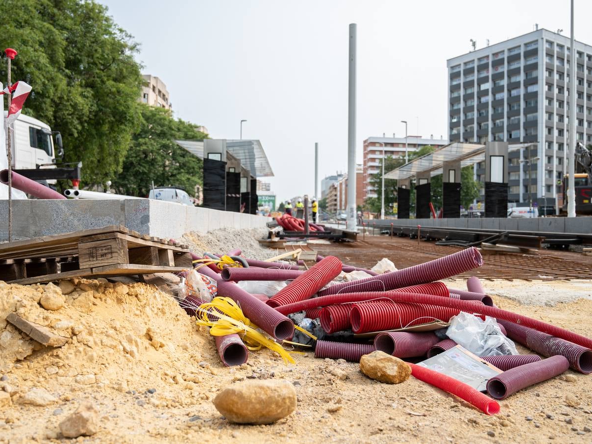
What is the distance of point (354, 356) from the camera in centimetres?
389

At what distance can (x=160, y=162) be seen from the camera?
44172 millimetres

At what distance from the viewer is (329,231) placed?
2322 cm

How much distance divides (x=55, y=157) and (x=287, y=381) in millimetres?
15763

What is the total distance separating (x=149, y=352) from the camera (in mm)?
3354

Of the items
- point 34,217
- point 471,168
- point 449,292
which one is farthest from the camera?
point 471,168

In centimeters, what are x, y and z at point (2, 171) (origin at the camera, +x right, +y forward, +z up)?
(-475, 747, 82)

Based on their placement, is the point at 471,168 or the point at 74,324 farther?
the point at 471,168

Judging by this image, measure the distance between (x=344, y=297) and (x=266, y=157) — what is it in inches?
993

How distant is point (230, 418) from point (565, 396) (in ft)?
7.74

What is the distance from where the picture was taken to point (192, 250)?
27.9 ft

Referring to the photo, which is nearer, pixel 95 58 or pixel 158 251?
pixel 158 251

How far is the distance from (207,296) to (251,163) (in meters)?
27.1

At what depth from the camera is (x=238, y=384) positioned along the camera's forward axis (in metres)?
2.60

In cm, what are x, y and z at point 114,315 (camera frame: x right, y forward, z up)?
(-138, 351, -71)

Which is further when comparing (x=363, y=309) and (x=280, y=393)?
(x=363, y=309)

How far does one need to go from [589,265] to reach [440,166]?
66.6 ft

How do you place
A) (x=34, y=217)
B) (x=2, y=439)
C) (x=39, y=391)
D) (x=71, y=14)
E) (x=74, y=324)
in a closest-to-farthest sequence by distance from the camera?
(x=2, y=439), (x=39, y=391), (x=74, y=324), (x=34, y=217), (x=71, y=14)

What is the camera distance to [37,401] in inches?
102

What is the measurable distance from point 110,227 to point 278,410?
1.91 m

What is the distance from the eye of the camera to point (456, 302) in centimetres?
425

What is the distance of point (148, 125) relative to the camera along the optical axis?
46406 millimetres

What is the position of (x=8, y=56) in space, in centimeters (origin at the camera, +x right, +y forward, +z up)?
(-349, 559, 200)
